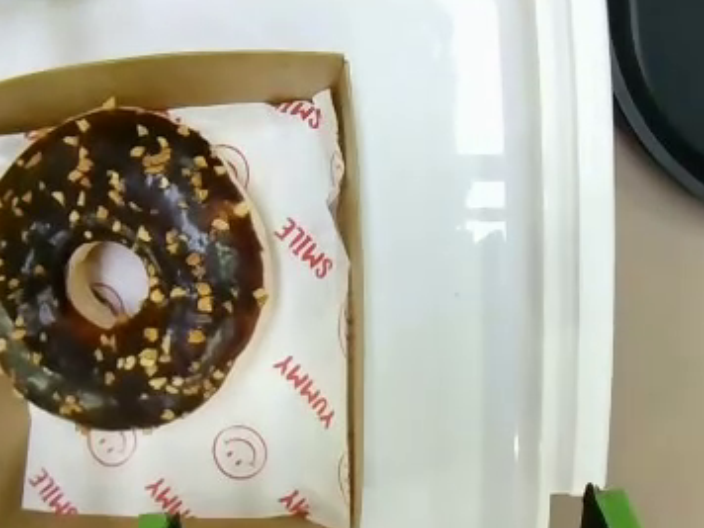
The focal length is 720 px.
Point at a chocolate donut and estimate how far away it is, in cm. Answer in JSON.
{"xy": [133, 178], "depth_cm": 18.5}
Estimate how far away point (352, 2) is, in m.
0.19
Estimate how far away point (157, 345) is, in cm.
18.7
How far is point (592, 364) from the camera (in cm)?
18.4
